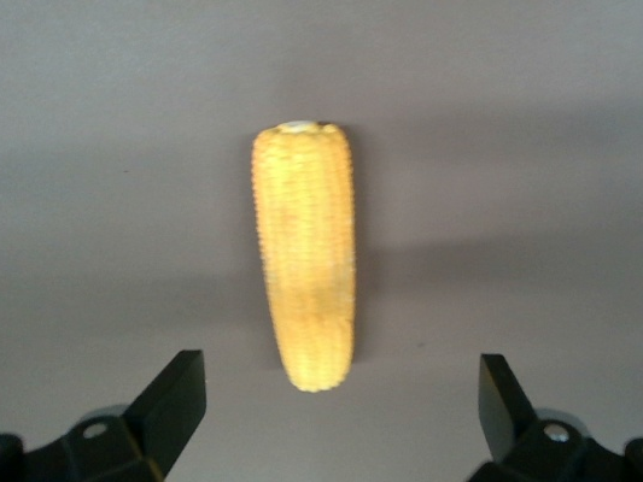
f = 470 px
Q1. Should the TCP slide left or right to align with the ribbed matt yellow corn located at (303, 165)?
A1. It's left for the ribbed matt yellow corn located at (303, 165).

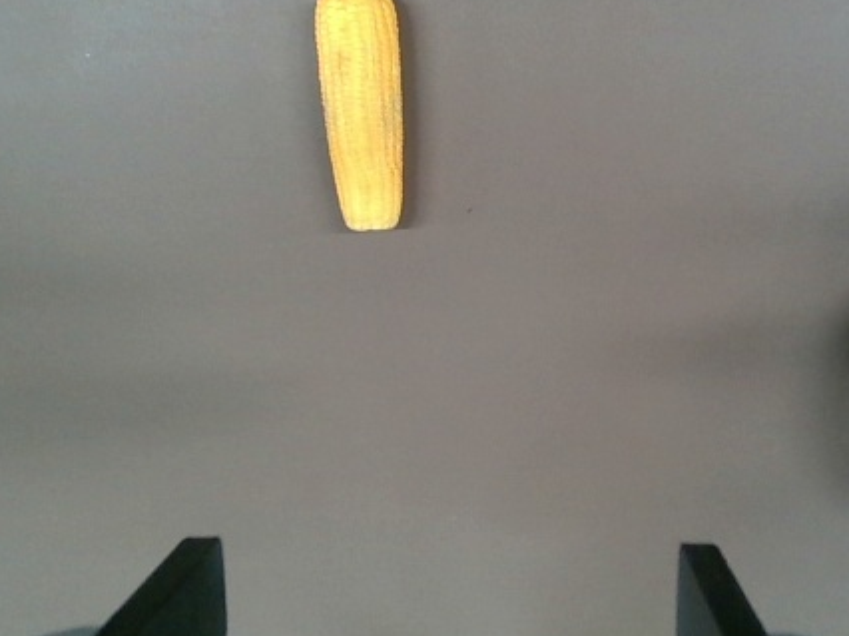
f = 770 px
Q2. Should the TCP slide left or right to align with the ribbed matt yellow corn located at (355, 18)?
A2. It's left for the ribbed matt yellow corn located at (355, 18).

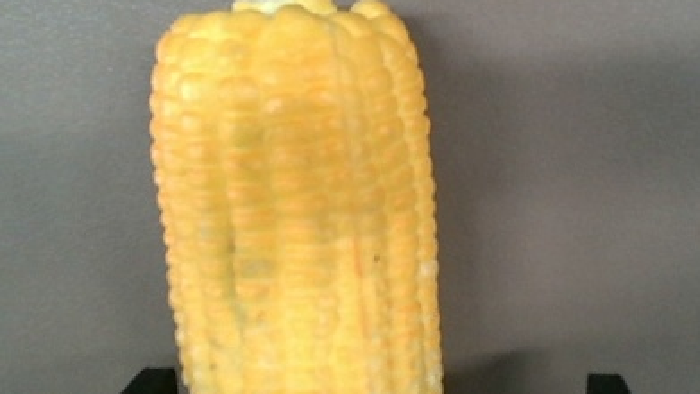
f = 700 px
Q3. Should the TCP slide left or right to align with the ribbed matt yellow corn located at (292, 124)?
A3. It's left for the ribbed matt yellow corn located at (292, 124).

